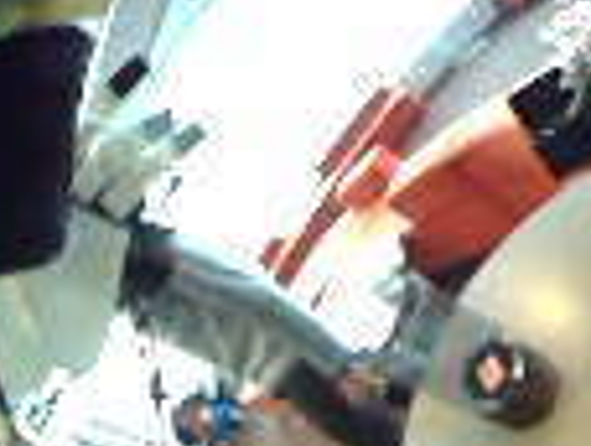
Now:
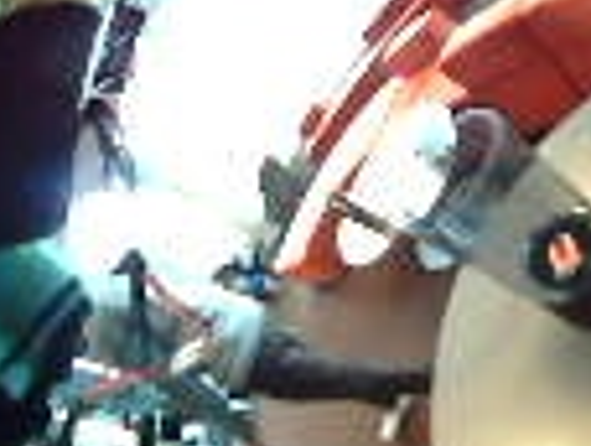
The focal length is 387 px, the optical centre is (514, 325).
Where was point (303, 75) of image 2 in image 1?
[261, 208]
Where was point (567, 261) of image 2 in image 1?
[493, 378]
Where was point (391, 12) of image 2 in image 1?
[342, 148]
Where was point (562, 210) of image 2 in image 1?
[487, 334]
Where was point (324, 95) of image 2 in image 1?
[283, 227]
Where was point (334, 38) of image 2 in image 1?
[290, 173]
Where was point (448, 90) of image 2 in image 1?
[396, 223]
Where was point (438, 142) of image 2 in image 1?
[382, 299]
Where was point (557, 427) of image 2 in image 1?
out of view
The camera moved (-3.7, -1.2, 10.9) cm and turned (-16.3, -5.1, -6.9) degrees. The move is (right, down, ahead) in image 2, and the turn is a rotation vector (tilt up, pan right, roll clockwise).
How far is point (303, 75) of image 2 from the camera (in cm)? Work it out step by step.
In image 1: (261, 208)
Lens distortion: too large to triangulate
Depth ≈ 384.8 cm
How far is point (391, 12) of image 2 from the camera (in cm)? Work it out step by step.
In image 1: (342, 148)
Lens distortion: too large to triangulate
Depth ≈ 349.4 cm
